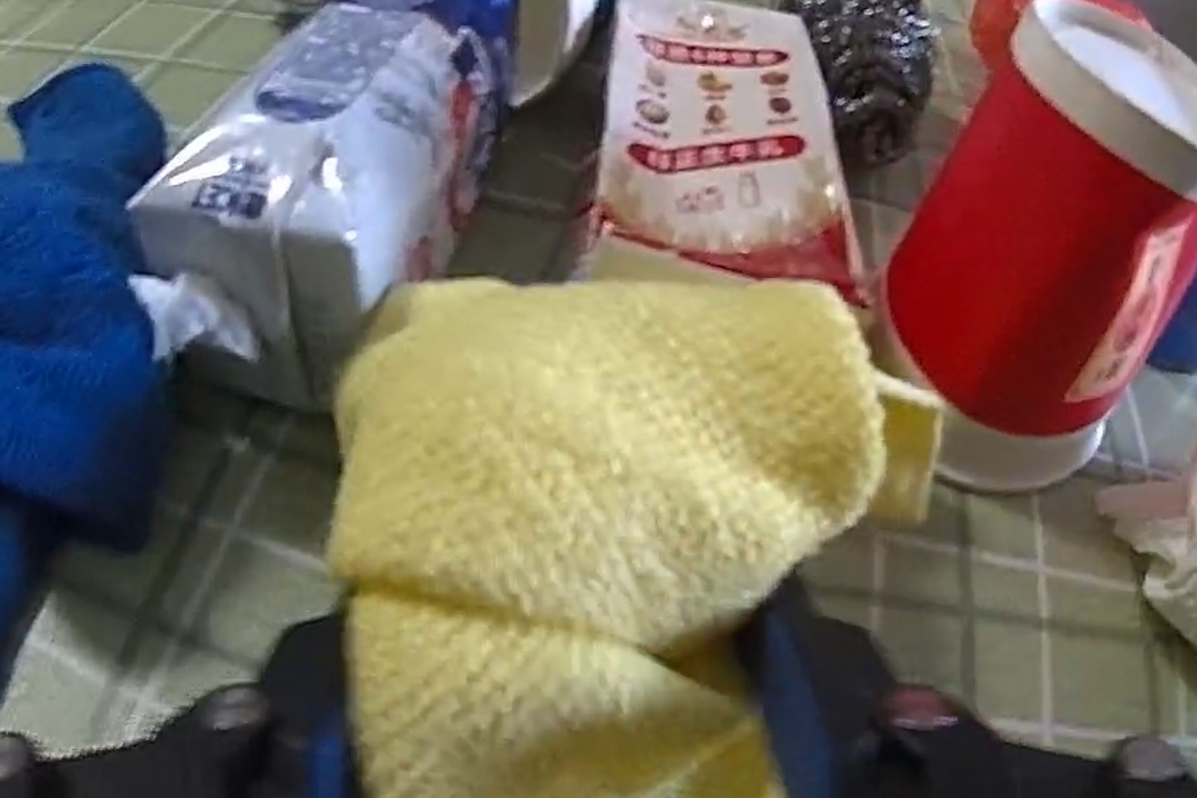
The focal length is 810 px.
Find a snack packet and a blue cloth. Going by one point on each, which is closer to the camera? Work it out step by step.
Snack packet: pixel (725, 131), depth ≈ 16.2 cm
Blue cloth: pixel (21, 345), depth ≈ 10.5 cm
Comparison: 10.5 < 16.2
Closer to the camera: blue cloth
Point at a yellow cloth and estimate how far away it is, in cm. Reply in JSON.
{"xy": [593, 478], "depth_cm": 8.7}
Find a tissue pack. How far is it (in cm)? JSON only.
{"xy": [342, 157], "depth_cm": 11.6}
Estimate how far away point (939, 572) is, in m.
0.132
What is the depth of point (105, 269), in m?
0.110
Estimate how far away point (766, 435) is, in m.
0.095
